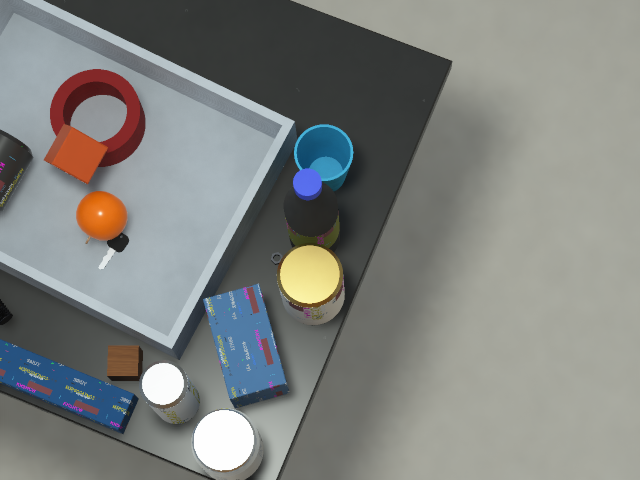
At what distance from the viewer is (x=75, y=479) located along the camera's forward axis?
246.3 cm

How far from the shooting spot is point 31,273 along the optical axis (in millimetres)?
1827

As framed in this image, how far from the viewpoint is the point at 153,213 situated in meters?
1.914

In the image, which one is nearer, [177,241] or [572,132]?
[177,241]

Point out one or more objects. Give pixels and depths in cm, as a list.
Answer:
- bottle [312,211]: 173.1 cm
- box [246,346]: 179.9 cm

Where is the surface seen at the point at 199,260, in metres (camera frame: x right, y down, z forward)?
(-0.143, 0.024, 1.899)

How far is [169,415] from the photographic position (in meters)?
1.781

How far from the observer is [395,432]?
2.466 meters

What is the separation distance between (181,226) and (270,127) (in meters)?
0.159

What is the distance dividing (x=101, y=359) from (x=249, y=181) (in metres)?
0.274

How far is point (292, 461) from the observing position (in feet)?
8.070

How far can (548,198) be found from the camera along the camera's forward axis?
2.548 metres

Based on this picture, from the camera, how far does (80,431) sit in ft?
8.140

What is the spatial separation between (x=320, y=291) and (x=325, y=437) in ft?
2.410

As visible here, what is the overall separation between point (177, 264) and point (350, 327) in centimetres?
65.6

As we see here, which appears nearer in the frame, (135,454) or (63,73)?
(63,73)

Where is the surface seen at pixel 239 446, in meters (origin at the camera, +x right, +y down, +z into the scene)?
(-0.088, 0.225, 1.751)

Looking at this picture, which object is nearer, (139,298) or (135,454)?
(139,298)
